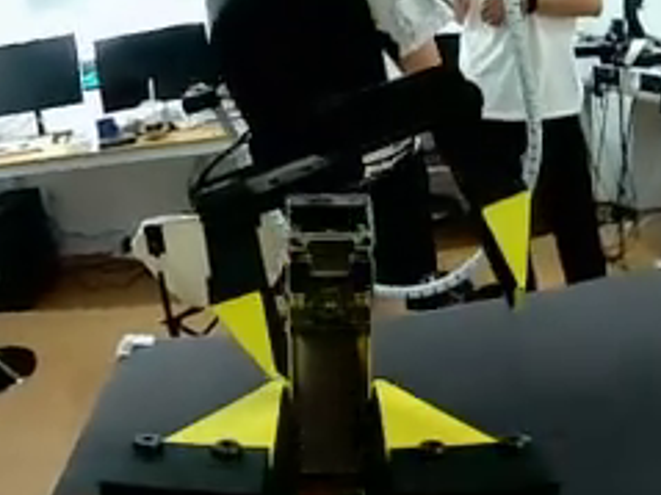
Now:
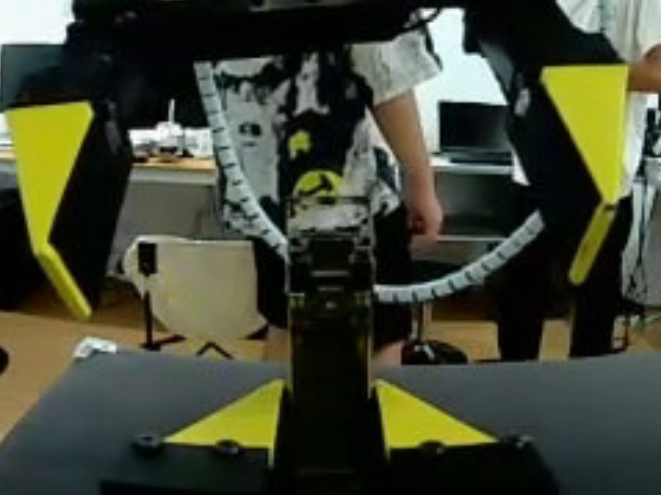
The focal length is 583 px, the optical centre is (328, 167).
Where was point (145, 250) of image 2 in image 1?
[151, 232]
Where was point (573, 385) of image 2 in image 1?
[566, 324]
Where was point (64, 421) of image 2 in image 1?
[125, 417]
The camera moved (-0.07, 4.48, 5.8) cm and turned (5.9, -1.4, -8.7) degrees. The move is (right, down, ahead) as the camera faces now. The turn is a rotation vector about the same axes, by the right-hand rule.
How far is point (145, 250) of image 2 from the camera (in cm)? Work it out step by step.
Match in image 1: (151, 232)
Lens distortion: too large to triangulate
Depth: about 139.7 cm
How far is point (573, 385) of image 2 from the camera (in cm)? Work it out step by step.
Match in image 1: (566, 324)
Lens distortion: too large to triangulate
Depth: about 50.9 cm
